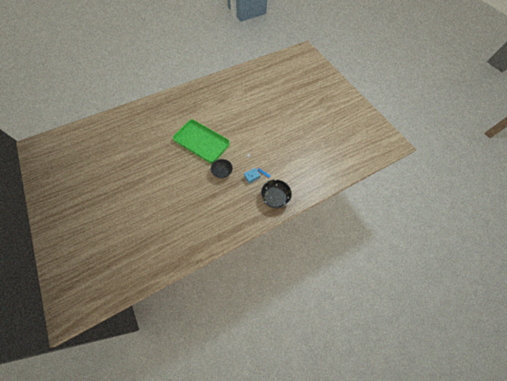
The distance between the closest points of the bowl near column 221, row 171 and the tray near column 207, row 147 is 16 mm.
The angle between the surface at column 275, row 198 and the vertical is 90°.
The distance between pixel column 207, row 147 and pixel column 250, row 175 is 294 mm.
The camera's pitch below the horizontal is 64°.
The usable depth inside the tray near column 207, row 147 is 24 mm.
